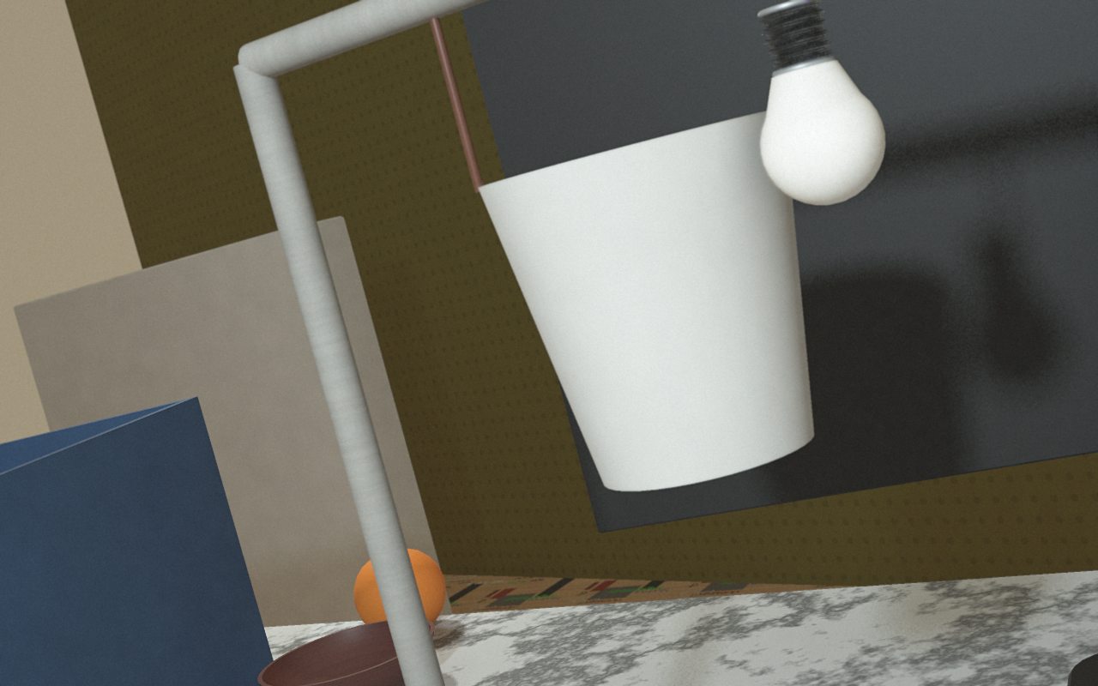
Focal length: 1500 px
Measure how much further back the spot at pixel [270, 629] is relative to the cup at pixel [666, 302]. 877 millimetres
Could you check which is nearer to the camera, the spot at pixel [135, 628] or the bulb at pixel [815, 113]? the bulb at pixel [815, 113]
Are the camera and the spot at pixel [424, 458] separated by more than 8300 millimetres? no
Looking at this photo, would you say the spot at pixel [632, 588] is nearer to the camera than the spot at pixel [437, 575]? no
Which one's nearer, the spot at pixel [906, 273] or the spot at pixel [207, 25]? the spot at pixel [906, 273]
